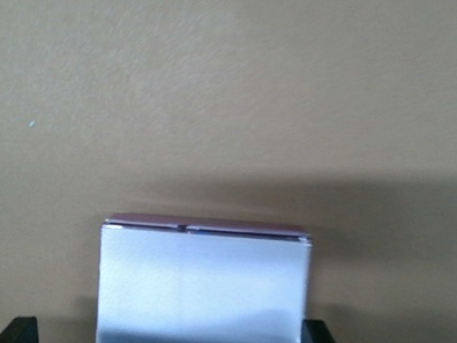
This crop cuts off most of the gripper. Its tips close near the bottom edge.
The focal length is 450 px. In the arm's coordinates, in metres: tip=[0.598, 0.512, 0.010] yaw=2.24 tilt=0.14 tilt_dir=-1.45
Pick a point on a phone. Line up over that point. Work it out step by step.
Phone: at (202, 327)
Going straight down, the gripper lands at: (174, 330)
Offset right in the image ≈ 0.010 m
Offset up in the image ≈ 0.003 m
Image right, in the arm's axes = (cos(yaw), sin(yaw)) = (cos(2.24), sin(2.24)) = (-0.620, 0.784)
Image up, in the arm's axes = (-sin(yaw), cos(yaw)) = (-0.784, -0.620)
Move = offset right × image right + offset up × image up = 0.010 × (-0.620, 0.784) + 0.003 × (-0.784, -0.620) = (-0.009, 0.006) m
New position = tip + move = (0.598, 0.512) + (-0.009, 0.006) = (0.589, 0.518) m
Length of the move = √((-0.009)² + 0.006²) = 0.011 m
Lined up before the move (within 0.02 m)? 0.011 < 0.02, so yes
